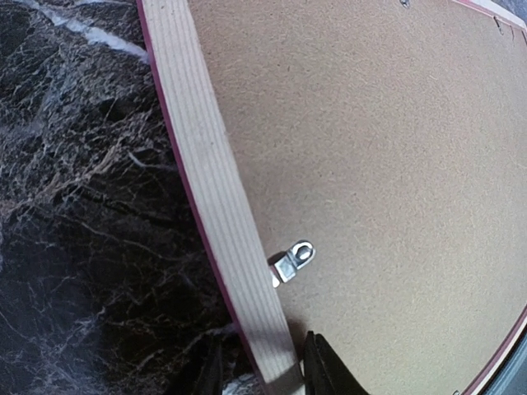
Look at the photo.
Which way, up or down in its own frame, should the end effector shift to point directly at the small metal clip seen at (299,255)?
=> Up.
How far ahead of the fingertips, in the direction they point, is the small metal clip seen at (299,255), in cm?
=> 1.8 cm.
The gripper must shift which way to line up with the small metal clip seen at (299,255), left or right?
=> Right.
